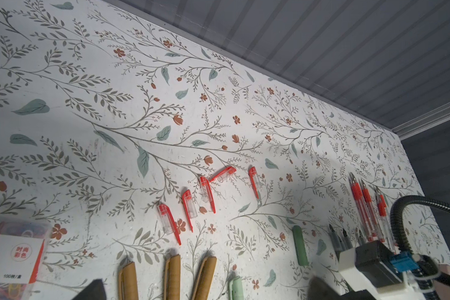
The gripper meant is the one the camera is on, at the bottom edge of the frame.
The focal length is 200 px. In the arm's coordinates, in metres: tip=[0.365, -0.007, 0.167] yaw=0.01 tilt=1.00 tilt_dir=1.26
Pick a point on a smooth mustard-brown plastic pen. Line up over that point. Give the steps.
Smooth mustard-brown plastic pen: pixel (126, 276)
Going straight down, the gripper lands at: (142, 284)
Error right in the picture ~ -0.018 m
Error up in the picture ~ 0.007 m
Picture right, in the arm's axes = (cos(yaw), sin(yaw)) = (cos(0.01), sin(0.01)) = (1.000, 0.010)
Picture up, in the arm's axes = (-sin(yaw), cos(yaw)) = (-0.010, 1.000)
Move = error right * picture right + error up * picture up = -0.018 * (1.000, 0.010) + 0.007 * (-0.010, 1.000) = (-0.018, 0.007) m
New position = tip + move = (0.365, -0.007) + (-0.018, 0.007) = (0.347, 0.000) m
Length of the move = sqrt((-0.018)**2 + 0.007**2) = 0.019 m
Lined up already (within 0.02 m)? 0.019 < 0.02, so yes
